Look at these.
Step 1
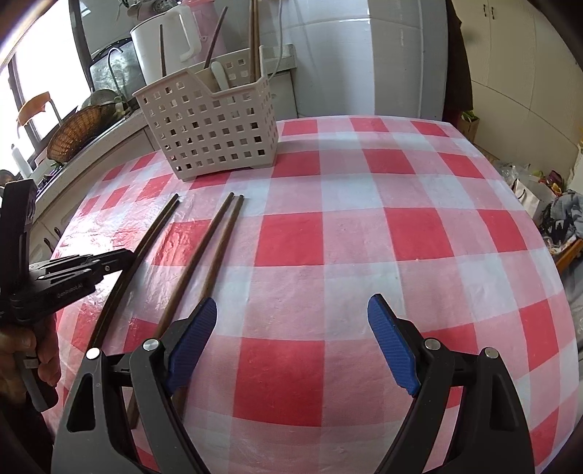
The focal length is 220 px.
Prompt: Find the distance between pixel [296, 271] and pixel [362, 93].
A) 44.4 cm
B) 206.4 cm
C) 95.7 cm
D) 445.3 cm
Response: A) 44.4 cm

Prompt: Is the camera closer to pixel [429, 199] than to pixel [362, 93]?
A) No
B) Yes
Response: B) Yes

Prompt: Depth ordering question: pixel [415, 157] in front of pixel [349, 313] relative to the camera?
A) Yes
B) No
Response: B) No

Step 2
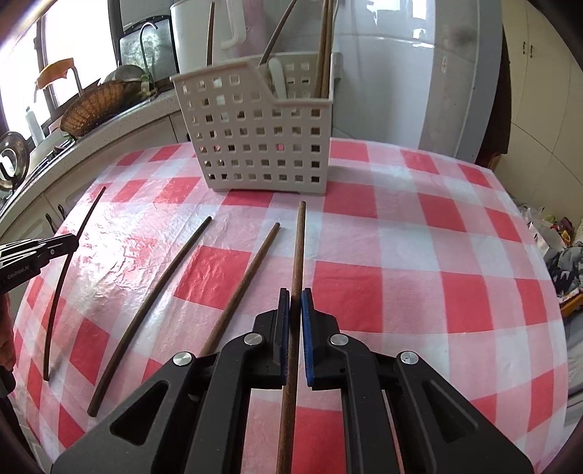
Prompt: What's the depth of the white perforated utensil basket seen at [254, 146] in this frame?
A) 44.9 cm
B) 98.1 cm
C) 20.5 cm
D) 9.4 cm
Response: C) 20.5 cm

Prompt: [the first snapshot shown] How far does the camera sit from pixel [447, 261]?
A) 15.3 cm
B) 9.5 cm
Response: A) 15.3 cm

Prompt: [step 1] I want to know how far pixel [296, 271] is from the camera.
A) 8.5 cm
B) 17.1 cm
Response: B) 17.1 cm

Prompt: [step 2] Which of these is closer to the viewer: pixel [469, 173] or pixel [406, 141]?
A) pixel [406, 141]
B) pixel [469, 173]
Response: B) pixel [469, 173]

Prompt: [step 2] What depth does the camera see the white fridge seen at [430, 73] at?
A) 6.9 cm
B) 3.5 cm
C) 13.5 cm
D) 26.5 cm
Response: D) 26.5 cm

